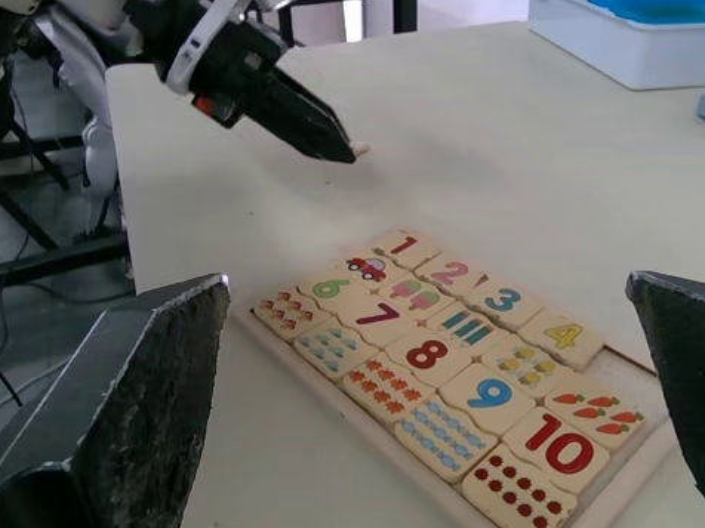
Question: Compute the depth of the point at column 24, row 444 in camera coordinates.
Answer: 2.3 inches.

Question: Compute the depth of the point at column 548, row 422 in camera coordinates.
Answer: 9.3 inches.

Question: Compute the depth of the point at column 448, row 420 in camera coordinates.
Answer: 9.5 inches.

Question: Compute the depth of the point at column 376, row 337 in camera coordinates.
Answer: 11.3 inches.

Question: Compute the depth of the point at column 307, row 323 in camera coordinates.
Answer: 11.9 inches.

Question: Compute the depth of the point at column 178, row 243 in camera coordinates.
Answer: 14.9 inches.

